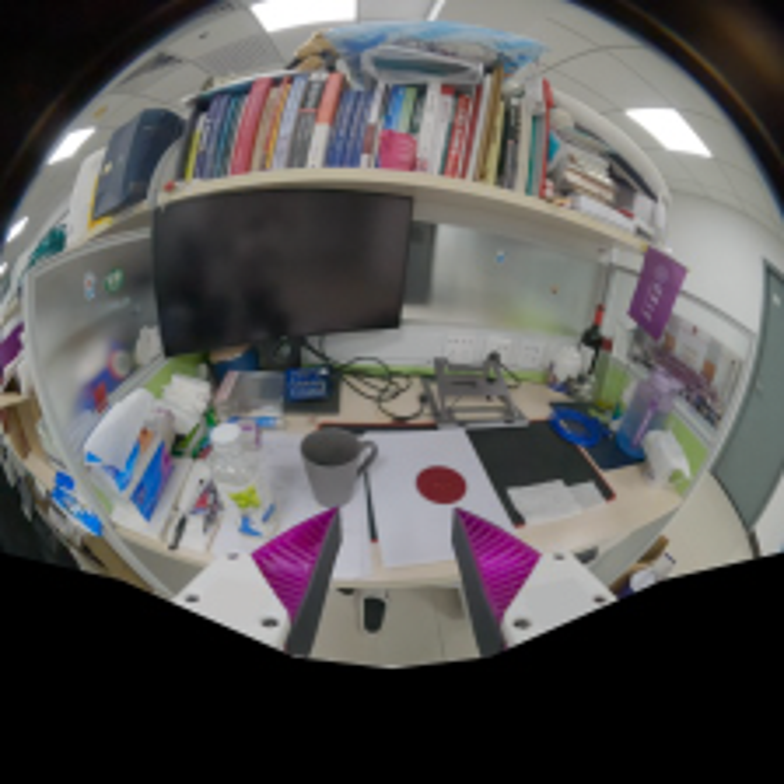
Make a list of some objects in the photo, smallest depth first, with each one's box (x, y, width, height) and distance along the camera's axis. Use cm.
clear plastic bottle: [210, 424, 70, 115], 30.2 cm
white paper sheet: [364, 430, 147, 137], 41.6 cm
gray mug: [301, 427, 77, 81], 47.0 cm
red round coaster: [416, 466, 50, 38], 49.8 cm
black monitor: [154, 189, 259, 168], 52.1 cm
black desk mat: [466, 420, 150, 105], 57.5 cm
black desk mat: [550, 402, 94, 70], 58.4 cm
metal laptop stand: [424, 354, 104, 73], 77.3 cm

